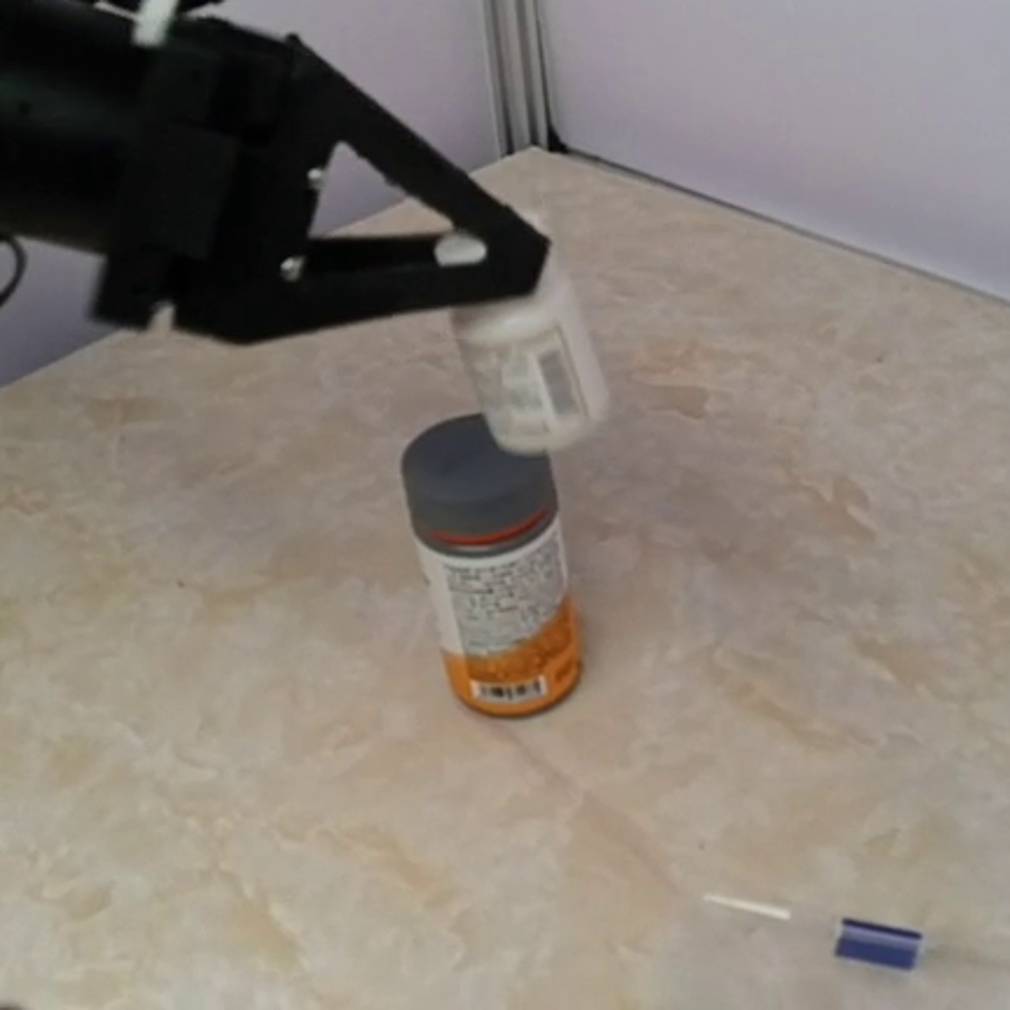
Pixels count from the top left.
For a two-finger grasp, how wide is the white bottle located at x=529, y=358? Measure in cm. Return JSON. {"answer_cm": 3.3}
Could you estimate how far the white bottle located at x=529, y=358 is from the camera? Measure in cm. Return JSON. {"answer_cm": 30.5}
